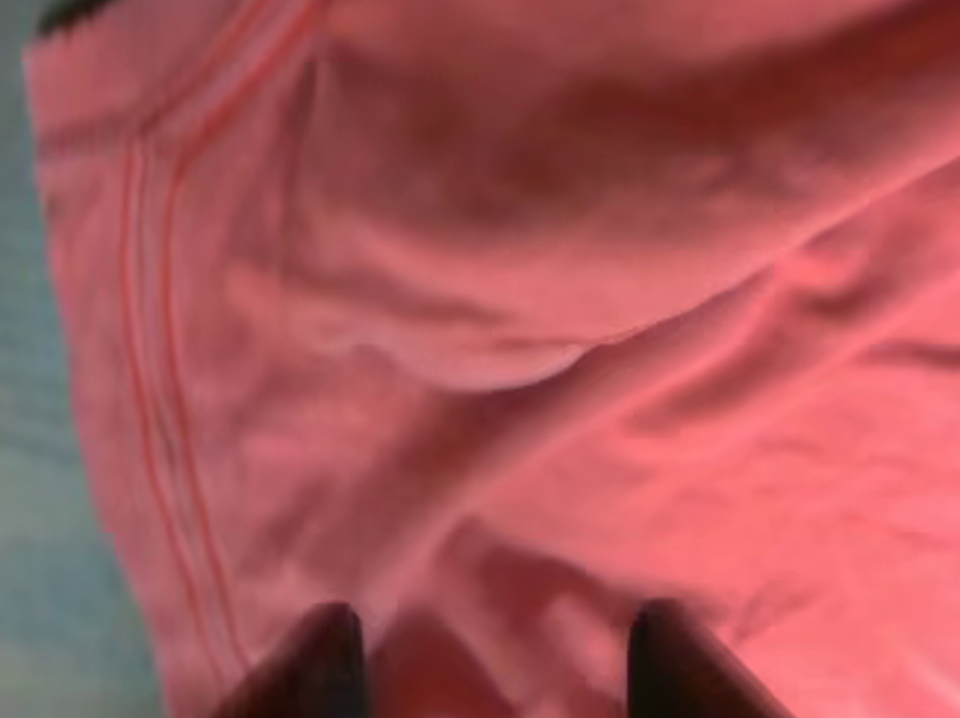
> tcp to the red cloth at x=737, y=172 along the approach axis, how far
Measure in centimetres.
8.9cm
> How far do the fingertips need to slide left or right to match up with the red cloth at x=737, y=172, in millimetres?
right: 42mm
